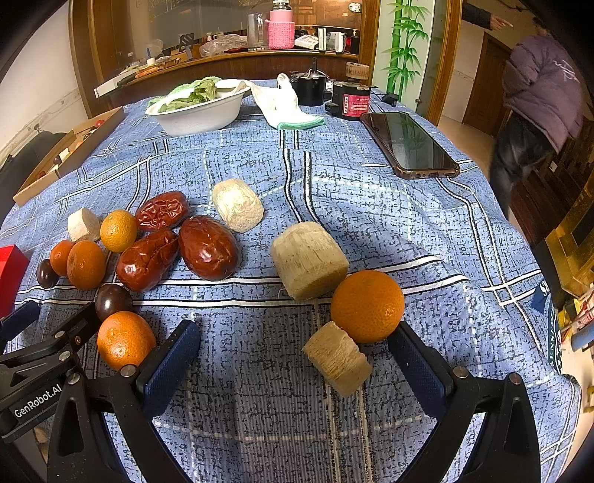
- what is distance between the white cloth @ x=285, y=106 and the dark jar @ x=351, y=99
- 9.4cm
- Check whether the distance from the camera to the dark jar @ x=351, y=99 exceeds 13cm.
- Yep
- Taking depth into account, what's the distance between the orange @ x=366, y=305 and the phone @ x=408, y=142?
- Roughly 22.1cm.
- Quick one: pixel x=232, y=276 nearer the lens than the phone @ x=408, y=142?
- Yep
- What distance separates the orange @ x=366, y=305 from the camera?
- Its depth is about 9.0cm.
- Depth of pixel x=224, y=161 from the viewer?
- I'd estimate 16.6cm.
- Estimate the camera's range to the white cloth @ x=285, y=106.
- 25.5cm.
- Between pixel x=151, y=111 and pixel x=274, y=109, what's the distance?
- 16.8cm
